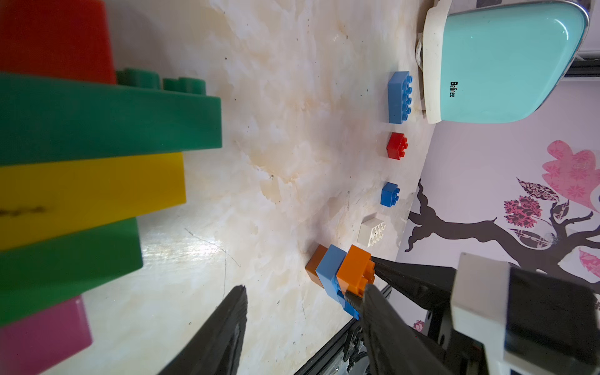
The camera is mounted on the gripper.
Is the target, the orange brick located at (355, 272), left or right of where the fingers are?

right

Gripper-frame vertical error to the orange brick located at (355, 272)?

down 6.4 cm

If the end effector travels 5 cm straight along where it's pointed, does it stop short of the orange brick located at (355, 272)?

yes

